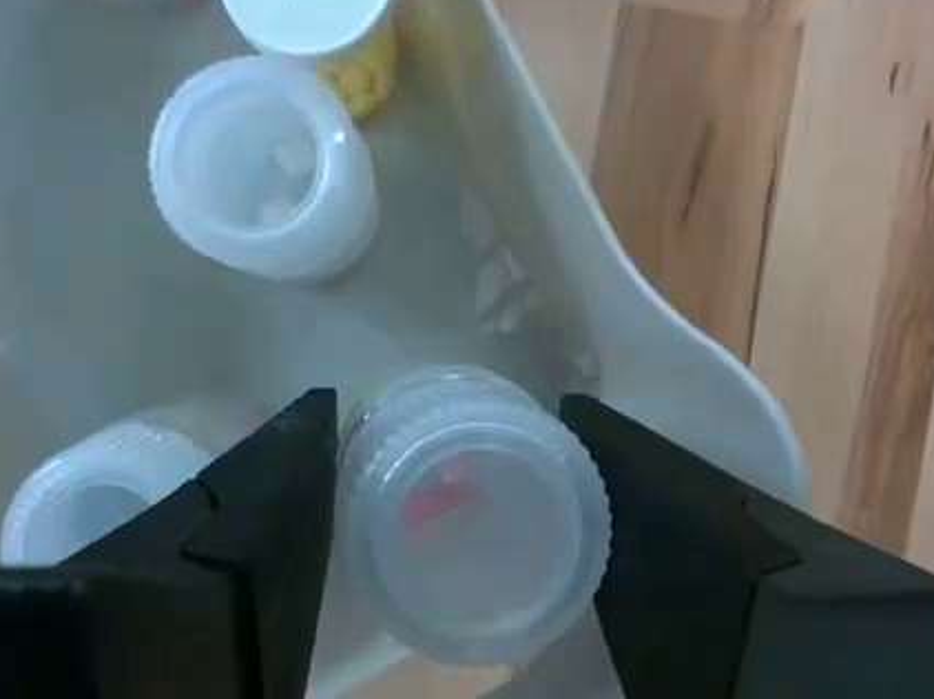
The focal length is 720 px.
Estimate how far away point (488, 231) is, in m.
0.170
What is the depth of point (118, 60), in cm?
17.1
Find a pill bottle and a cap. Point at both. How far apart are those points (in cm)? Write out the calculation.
Pill bottle: at (470, 523), depth ≈ 8.5 cm
Cap: at (370, 501), depth ≈ 8.5 cm
Offset in the image plane ≈ 1.2 cm
Depth offset = 8.5 − 8.5 = 0.0 cm
Total distance = √(offset in the image plane² + depth offset²) = √(1.2² + 0.0²) = 1.2 cm
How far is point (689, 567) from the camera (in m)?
0.069
